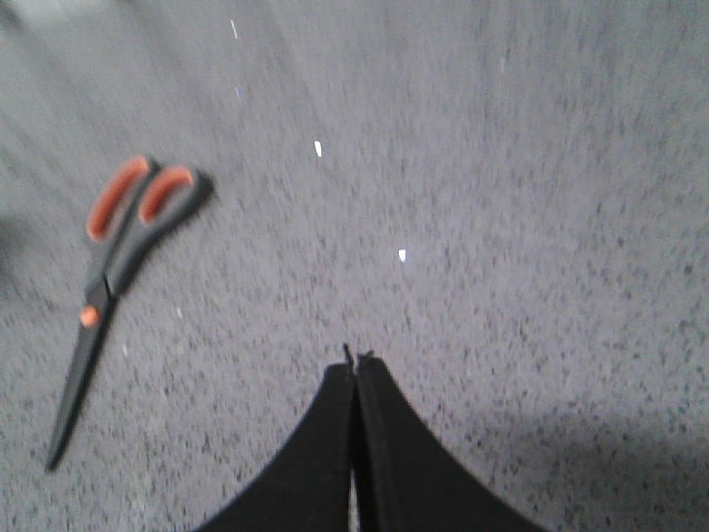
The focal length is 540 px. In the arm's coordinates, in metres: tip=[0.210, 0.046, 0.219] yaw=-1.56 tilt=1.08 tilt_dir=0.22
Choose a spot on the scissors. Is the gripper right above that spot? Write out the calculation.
Scissors: at (139, 188)
Where the gripper would land: (468, 515)
Gap right in the picture ≈ -0.175 m
Gap up in the picture ≈ 0.206 m
Picture right, in the arm's axes = (cos(yaw), sin(yaw)) = (cos(-1.56), sin(-1.56)) = (0.011, -1.000)
Picture up, in the arm's axes = (-sin(yaw), cos(yaw)) = (1.000, 0.011)
Move = gap right * picture right + gap up * picture up = -0.175 * (0.011, -1.000) + 0.206 * (1.000, 0.011) = (0.204, 0.177) m
Target = tip + move = (0.210, 0.046) + (0.204, 0.177) = (0.414, 0.223) m
Distance to move = sqrt(0.204^2 + 0.177^2) = 0.270 m
Lined up (within 0.02 m)? 0.270 >= 0.02, so no
